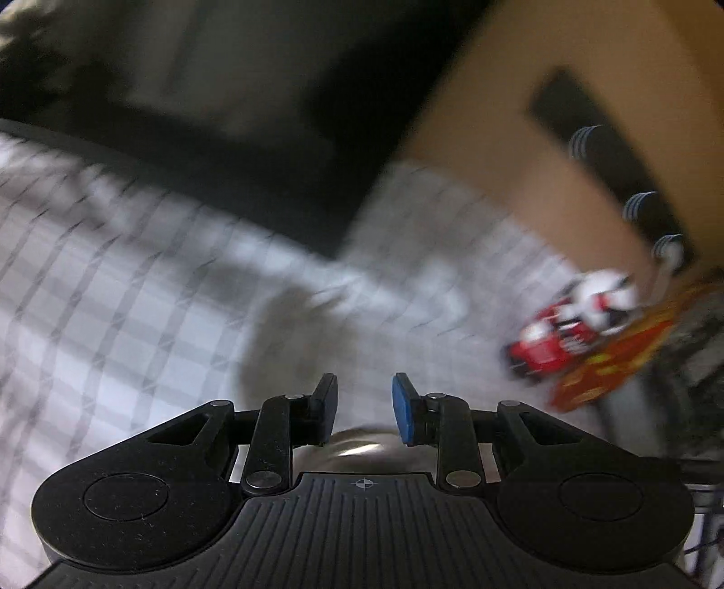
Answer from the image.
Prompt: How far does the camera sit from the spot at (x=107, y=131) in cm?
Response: 19.8 centimeters

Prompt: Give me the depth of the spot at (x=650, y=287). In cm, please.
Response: 45.7 centimeters

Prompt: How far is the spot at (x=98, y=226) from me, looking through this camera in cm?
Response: 23.6 centimeters

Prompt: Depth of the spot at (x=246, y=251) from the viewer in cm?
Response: 35.0 centimeters

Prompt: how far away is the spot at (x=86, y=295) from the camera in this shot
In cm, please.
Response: 19.3 centimeters

